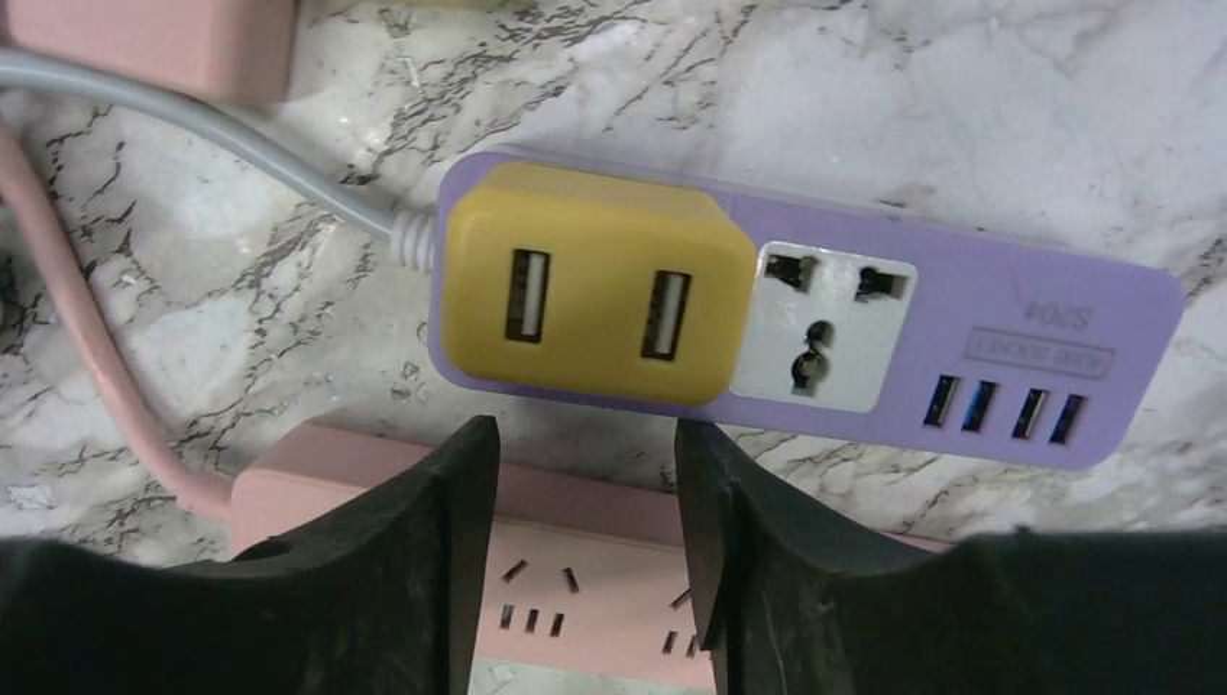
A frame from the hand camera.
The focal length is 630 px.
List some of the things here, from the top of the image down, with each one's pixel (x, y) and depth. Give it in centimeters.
- pink box: [210, 49]; 11.4 cm
- yellow charger: [554, 277]; 9.1 cm
- purple power strip: [1009, 351]; 13.5 cm
- pink power strip: [583, 575]; 15.2 cm

